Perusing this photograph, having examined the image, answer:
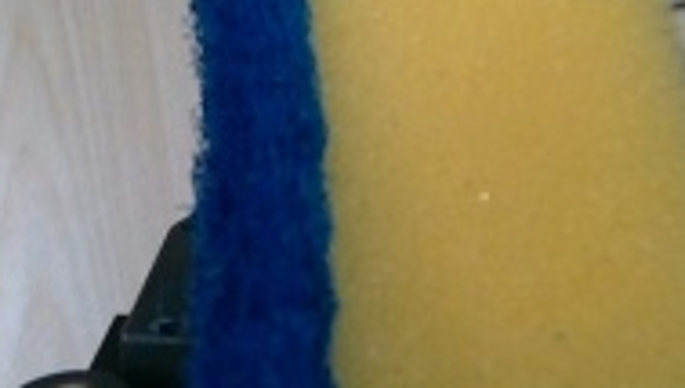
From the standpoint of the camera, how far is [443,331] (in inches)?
2.16

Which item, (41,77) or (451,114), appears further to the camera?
(41,77)

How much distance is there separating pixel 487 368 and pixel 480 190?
13 millimetres

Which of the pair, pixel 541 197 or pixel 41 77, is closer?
pixel 541 197

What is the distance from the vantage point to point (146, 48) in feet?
0.744

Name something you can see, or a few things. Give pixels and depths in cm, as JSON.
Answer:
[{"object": "sponge", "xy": [472, 139], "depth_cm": 6.0}]

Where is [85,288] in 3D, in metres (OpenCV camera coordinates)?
(-0.065, 0.024, 0.194)

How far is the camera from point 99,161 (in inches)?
8.27

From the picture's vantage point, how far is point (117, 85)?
22.1cm

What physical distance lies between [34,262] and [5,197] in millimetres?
21

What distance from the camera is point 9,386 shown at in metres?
0.182

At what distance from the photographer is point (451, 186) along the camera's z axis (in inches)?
2.30

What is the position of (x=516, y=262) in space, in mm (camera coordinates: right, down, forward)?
(12, 5, 57)

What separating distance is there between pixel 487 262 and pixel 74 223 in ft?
0.544

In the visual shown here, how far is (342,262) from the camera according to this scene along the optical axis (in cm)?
5.5

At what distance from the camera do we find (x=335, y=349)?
2.10 inches
